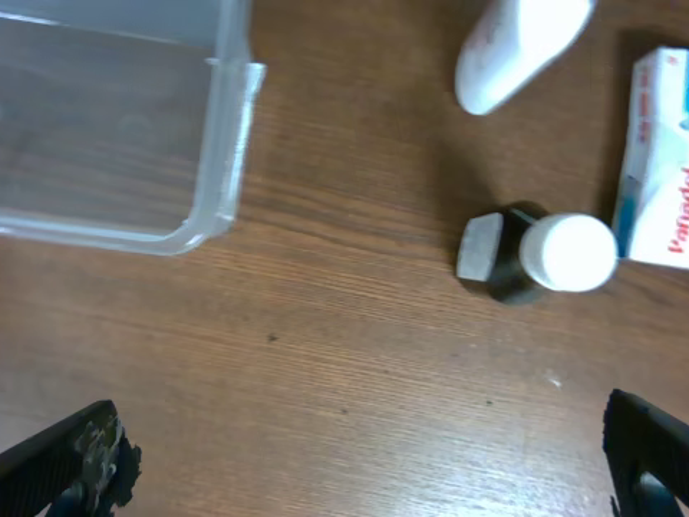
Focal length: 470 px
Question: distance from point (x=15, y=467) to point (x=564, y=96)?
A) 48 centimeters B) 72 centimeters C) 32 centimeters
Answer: C

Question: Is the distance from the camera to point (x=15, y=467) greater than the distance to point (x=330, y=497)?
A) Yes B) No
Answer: B

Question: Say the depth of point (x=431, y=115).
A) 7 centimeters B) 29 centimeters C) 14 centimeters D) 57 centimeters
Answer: B

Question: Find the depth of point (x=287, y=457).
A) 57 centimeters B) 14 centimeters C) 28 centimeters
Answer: C

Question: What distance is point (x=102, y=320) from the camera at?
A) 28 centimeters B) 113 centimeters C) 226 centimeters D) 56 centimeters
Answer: A

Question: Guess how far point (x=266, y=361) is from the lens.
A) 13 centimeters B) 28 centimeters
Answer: B

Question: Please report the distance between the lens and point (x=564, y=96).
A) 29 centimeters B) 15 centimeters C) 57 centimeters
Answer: A

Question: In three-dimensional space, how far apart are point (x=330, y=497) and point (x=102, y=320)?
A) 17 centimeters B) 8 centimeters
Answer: A

